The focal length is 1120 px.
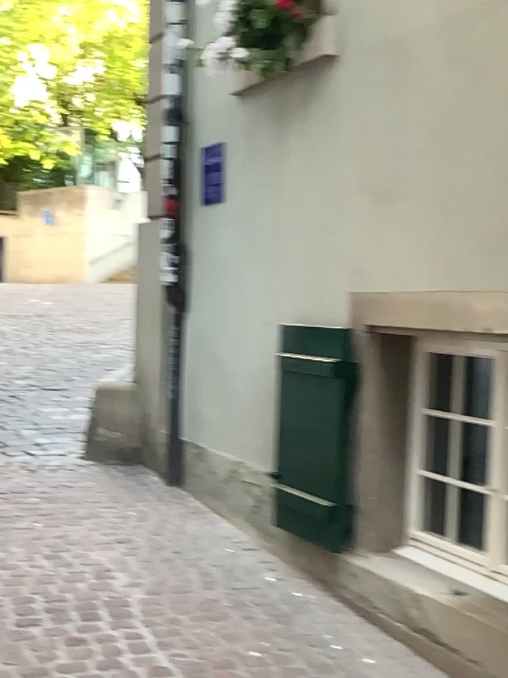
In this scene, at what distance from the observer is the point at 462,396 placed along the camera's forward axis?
4131mm

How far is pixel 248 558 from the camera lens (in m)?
4.66

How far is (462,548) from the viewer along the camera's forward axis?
4.03 metres

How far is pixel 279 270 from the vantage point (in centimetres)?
490

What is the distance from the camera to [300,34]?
449cm

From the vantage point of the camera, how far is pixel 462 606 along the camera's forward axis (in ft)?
11.8

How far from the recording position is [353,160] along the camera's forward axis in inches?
168

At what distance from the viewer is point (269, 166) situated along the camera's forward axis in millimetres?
5003

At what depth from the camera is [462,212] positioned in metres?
3.62
